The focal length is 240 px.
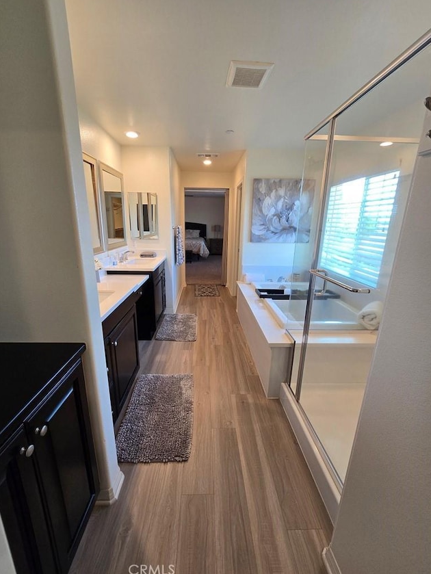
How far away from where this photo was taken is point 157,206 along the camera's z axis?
11.4 feet

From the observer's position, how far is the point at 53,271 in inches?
37.3

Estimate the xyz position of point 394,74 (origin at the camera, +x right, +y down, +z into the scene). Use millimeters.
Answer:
(1258, -1494, 1674)

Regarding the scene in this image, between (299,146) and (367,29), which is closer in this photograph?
(367,29)

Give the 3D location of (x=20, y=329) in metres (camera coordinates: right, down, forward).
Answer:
(-0.82, 0.18, 1.01)

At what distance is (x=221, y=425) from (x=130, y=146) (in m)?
3.54

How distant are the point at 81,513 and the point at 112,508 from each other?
0.90 feet

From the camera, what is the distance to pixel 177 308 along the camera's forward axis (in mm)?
4076

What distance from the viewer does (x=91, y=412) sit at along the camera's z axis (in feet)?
3.68

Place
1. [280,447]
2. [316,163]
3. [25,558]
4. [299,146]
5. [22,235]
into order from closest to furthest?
1. [25,558]
2. [22,235]
3. [280,447]
4. [316,163]
5. [299,146]

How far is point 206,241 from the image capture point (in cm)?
952

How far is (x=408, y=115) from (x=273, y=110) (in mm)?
1132

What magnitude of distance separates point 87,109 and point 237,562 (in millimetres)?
3316

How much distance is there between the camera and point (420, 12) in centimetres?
121

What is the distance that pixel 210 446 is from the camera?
1582 millimetres

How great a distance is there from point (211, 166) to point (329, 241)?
10.3 ft

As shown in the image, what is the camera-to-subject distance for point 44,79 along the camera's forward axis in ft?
2.55

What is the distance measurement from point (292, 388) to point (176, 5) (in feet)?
8.07

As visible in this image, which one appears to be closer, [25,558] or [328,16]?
[25,558]

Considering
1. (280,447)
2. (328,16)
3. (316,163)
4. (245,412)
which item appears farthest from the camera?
(316,163)

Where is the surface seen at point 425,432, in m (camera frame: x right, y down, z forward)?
(0.53, 0.37, 0.61)

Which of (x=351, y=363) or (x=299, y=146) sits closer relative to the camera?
(x=351, y=363)

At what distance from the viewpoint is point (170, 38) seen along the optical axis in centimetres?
137
